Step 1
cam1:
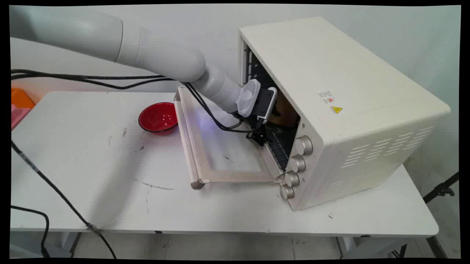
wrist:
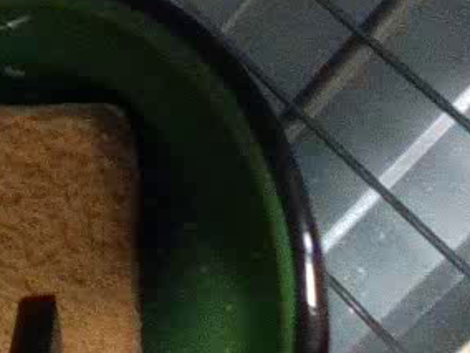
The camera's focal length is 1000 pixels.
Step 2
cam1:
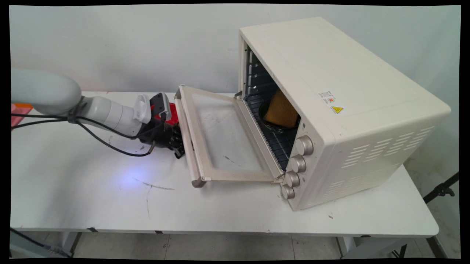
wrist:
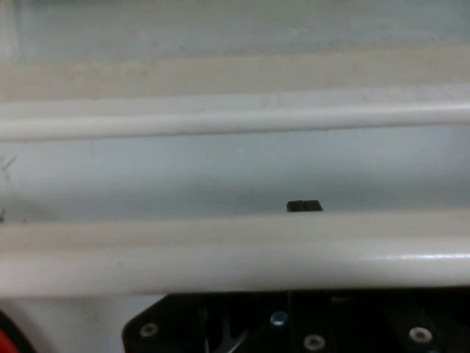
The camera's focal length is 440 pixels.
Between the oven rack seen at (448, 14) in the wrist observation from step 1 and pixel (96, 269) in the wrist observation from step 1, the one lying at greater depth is the oven rack seen at (448, 14) in the wrist observation from step 1.
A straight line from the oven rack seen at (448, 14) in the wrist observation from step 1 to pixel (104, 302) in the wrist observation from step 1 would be 11.8 centimeters long.
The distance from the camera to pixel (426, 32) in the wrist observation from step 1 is 27.4 centimeters.
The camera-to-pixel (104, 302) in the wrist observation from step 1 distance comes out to 23.7 centimeters.
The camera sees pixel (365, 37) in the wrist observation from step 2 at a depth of 30.7 centimeters.
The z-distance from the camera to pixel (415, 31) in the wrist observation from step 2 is 30.7 centimeters.
